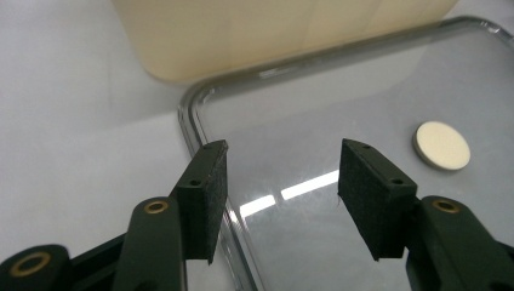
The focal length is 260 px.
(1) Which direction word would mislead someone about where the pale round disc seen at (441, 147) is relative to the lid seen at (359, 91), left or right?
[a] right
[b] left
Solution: [b]
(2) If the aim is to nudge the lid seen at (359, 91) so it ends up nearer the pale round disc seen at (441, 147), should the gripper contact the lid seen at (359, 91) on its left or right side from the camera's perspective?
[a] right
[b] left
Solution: [b]
